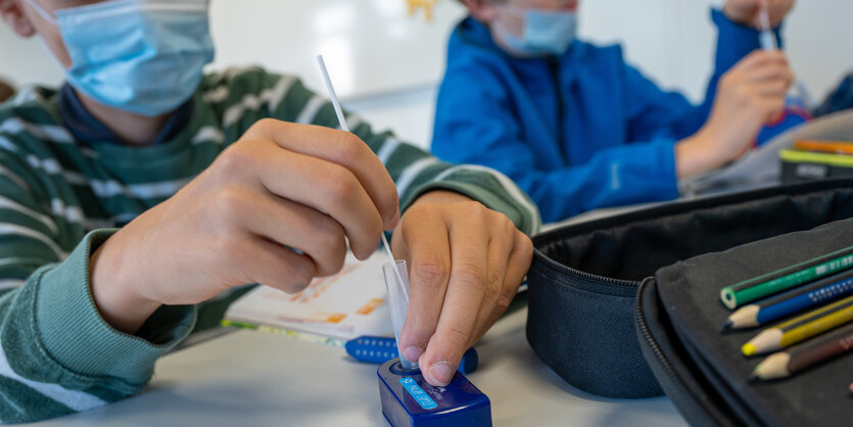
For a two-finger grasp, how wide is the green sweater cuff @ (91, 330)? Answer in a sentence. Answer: The real width of the green sweater cuff @ (91, 330) is roughly 3.0 inches.
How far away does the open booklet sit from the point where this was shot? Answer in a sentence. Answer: The scene depth at the open booklet is 18.7 inches.
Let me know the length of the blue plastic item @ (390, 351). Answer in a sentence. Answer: The estimated length of the blue plastic item @ (390, 351) is 3.0 inches.
